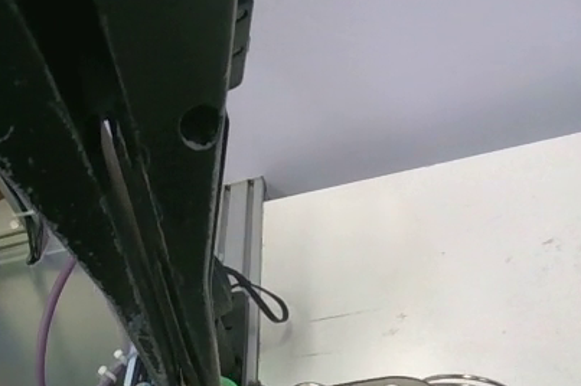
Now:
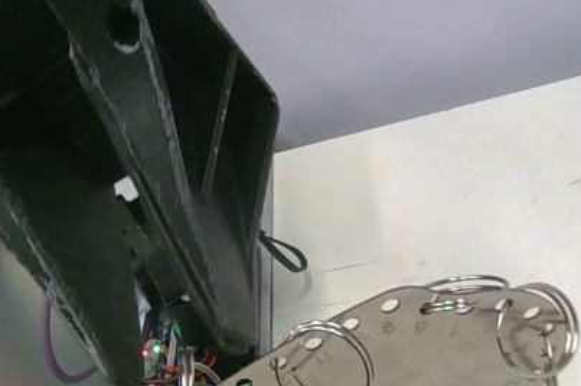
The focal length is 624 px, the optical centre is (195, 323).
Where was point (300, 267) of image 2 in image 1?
[282, 317]
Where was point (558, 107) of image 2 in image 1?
[533, 167]
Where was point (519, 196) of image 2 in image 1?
[495, 253]
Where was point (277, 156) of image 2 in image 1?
[267, 204]
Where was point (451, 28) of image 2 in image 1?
[434, 88]
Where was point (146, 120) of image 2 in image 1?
moved
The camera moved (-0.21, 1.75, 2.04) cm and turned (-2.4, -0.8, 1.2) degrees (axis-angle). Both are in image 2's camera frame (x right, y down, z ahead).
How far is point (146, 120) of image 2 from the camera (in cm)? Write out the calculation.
Match in image 1: it moved, so can't triangulate
Depth ≈ 14.8 cm
